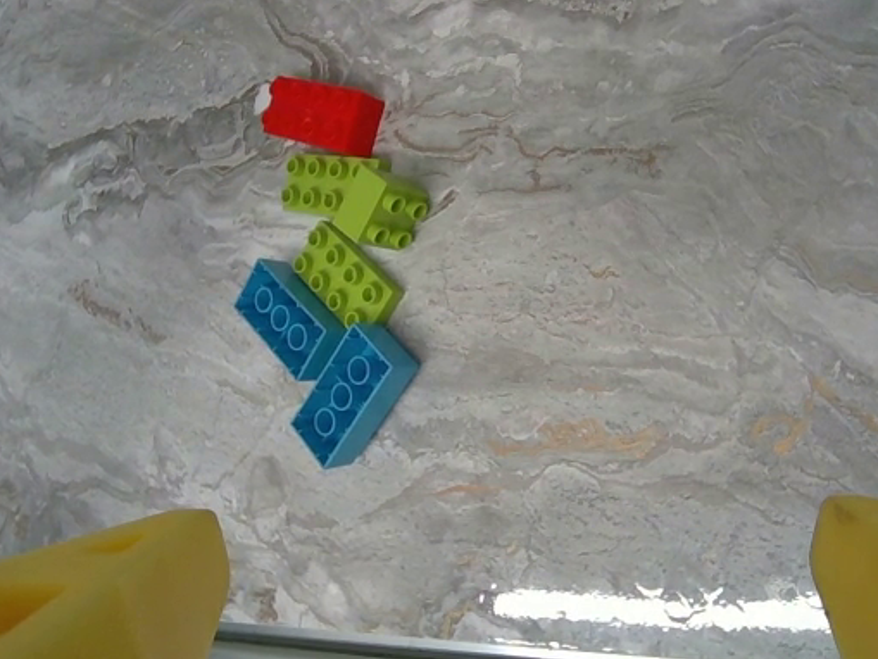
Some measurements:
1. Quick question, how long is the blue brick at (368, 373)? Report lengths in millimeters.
68 mm
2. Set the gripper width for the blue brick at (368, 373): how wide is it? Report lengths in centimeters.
3.7 cm
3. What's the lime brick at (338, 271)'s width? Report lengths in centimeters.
3.1 cm
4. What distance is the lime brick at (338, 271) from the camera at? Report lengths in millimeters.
337 mm
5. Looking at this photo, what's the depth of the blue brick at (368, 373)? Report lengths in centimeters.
30.5 cm
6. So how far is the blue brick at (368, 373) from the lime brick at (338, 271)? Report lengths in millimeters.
61 mm
